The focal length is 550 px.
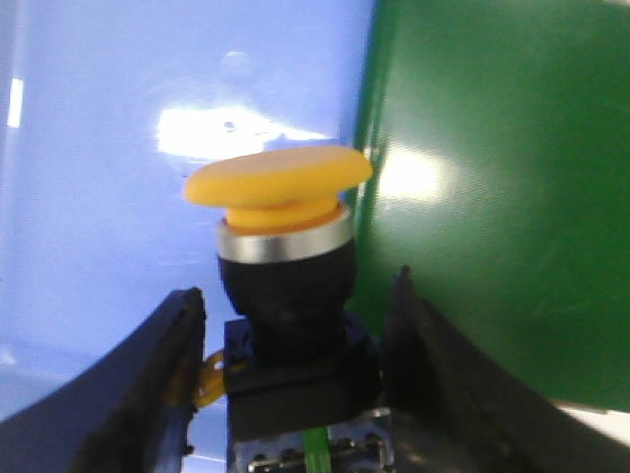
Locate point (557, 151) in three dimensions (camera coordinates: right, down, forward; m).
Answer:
(0.090, -0.032, 0.209)

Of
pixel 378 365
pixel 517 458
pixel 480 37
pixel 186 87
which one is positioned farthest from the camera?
pixel 186 87

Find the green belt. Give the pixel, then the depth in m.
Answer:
[500,183], 0.211 m

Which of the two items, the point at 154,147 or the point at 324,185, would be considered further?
the point at 154,147

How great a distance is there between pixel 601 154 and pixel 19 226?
26.4cm

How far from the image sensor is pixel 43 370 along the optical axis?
28.5cm

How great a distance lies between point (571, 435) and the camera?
0.072m

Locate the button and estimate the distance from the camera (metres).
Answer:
(281, 297), 0.110 metres

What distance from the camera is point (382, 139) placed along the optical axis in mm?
207

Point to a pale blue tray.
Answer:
(106, 125)

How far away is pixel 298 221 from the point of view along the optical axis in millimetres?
112

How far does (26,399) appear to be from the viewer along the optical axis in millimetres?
273

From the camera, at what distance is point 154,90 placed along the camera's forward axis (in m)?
0.267

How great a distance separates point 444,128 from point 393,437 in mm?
125

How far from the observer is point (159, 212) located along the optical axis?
0.907 feet

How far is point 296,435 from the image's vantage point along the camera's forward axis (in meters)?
0.114

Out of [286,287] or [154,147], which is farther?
[154,147]

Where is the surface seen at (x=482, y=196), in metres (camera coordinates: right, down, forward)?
(0.063, -0.015, 0.211)

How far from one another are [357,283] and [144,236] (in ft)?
0.400

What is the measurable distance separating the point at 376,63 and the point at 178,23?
0.371ft
